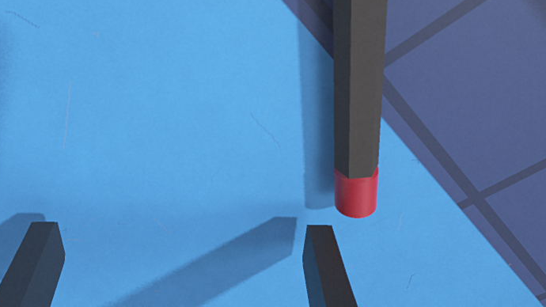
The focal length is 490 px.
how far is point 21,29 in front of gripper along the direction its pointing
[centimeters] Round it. About 1 cm.
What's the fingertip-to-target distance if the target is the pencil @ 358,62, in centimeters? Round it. I'd put it at 7 cm.
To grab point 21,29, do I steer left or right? From what I can see, left.
